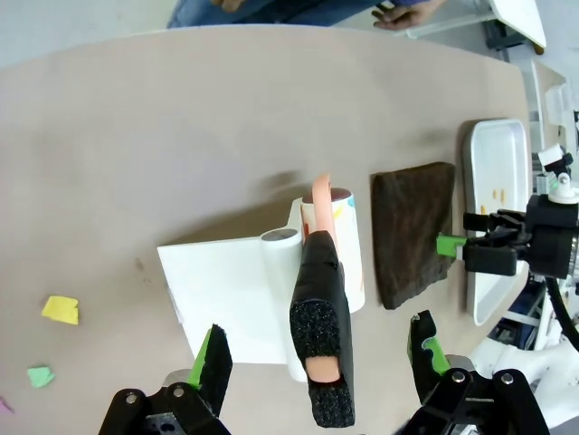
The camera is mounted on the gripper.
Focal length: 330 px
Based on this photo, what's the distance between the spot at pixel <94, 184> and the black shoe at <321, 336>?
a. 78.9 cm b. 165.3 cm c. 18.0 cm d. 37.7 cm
c.

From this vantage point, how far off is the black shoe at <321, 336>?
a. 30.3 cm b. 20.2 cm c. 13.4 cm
c.

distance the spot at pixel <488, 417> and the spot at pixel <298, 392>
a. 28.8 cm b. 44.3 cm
a.

